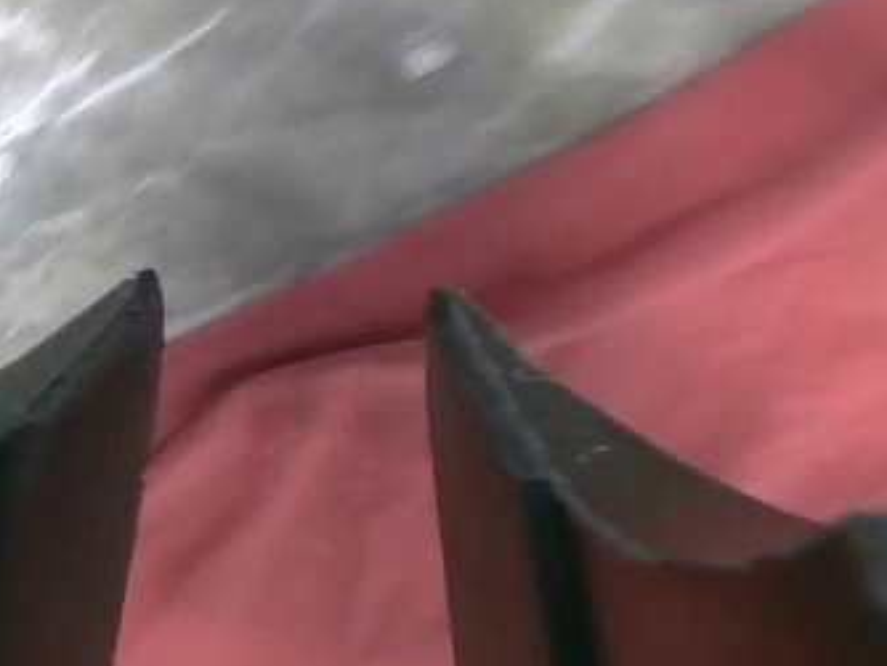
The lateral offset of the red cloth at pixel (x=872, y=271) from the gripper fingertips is 4.3 inches right.
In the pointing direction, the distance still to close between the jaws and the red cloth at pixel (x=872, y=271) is 1.3 inches.
